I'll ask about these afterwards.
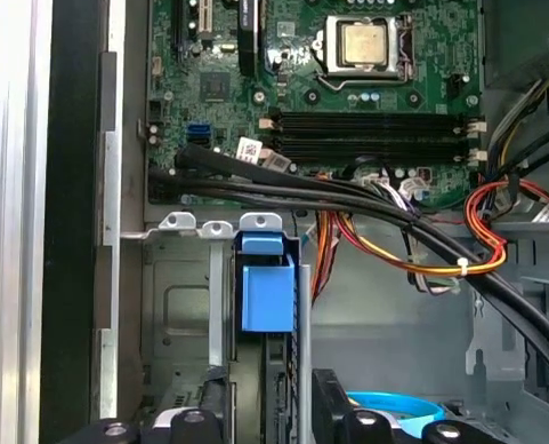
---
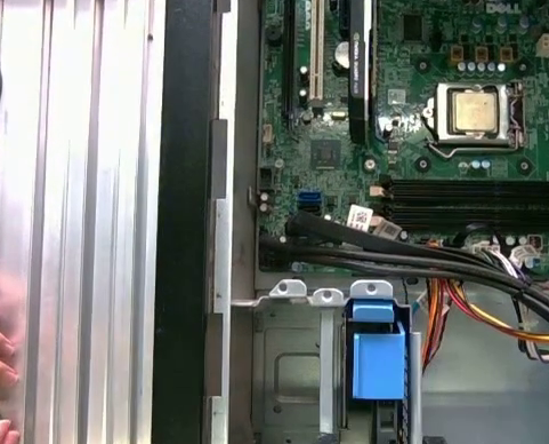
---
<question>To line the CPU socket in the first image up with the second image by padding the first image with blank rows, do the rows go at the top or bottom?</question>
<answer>top</answer>
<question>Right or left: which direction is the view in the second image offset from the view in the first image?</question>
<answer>left</answer>
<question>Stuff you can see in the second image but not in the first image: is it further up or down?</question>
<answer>up</answer>
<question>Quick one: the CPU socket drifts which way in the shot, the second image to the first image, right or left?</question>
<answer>left</answer>
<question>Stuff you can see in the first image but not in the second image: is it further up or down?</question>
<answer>down</answer>
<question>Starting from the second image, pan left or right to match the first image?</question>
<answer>right</answer>
